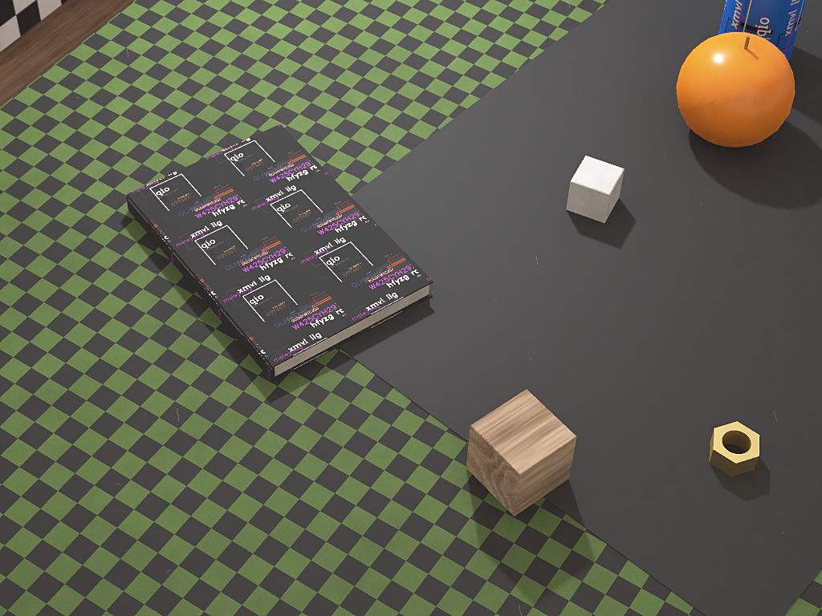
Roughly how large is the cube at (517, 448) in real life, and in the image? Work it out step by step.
Actual size ≈ 5.8 cm
Opposite edges: (486, 415), (555, 487)
Size in the image = √((555 - 486)² + (487 - 415)²) = 100 px
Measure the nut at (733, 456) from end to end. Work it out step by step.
Actual size ≈ 3.1 cm
Opposite edges: (733, 476), (735, 422)
Size in the image = √((735 - 733)² + (476 - 422)²) = 54 px
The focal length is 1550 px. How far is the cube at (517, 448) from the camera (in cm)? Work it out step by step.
Depth = focal length · actual size / size in the image = 1550 · 5.8 / 100 = 89.9 cm
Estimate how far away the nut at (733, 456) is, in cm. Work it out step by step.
Depth = focal length · actual size / size in the image = 1550 · 3.1 / 54 = 89.0 cm
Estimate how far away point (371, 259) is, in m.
0.956
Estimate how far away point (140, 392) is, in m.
0.902
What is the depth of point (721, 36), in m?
1.024
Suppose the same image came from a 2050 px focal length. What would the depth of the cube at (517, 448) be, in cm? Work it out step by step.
Depth = focal length · actual size / size in the image = 2050 · 5.8 / 100 = 118.9 cm
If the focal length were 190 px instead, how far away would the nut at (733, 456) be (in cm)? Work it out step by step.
Depth = focal length · actual size / size in the image = 190 · 3.1 / 54 = 10.9 cm
